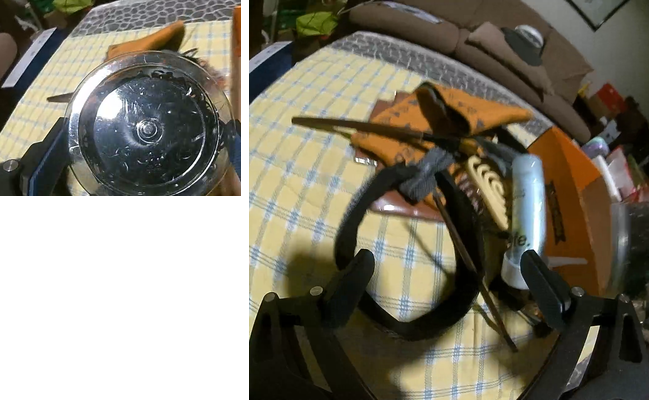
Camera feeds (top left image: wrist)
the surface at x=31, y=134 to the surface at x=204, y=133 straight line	38.1 centimeters
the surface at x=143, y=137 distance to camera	10.0 centimeters
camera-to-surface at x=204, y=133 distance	9.5 centimeters
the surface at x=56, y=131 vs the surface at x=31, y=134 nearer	the surface at x=56, y=131
